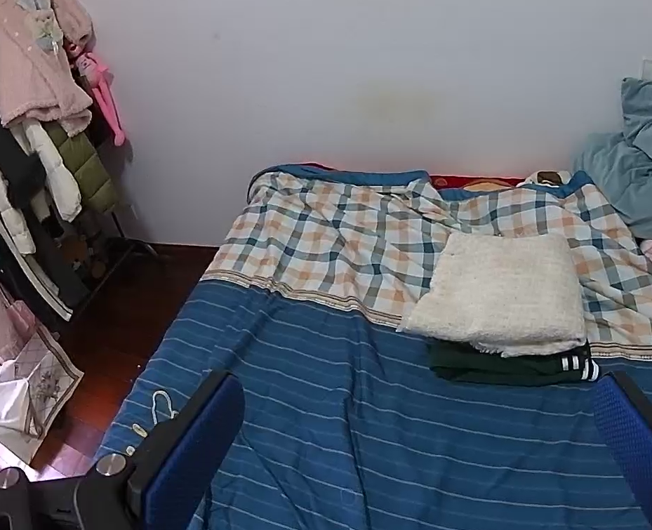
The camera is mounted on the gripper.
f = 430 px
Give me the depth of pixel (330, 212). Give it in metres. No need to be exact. roughly 1.20m
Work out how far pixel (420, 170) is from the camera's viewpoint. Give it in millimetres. roughly 1243mm
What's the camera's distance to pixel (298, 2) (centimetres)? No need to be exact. roughly 107cm
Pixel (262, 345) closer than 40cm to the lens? no
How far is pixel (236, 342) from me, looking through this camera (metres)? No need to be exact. roughly 0.90m
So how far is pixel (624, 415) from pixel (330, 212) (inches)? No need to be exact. roughly 45in
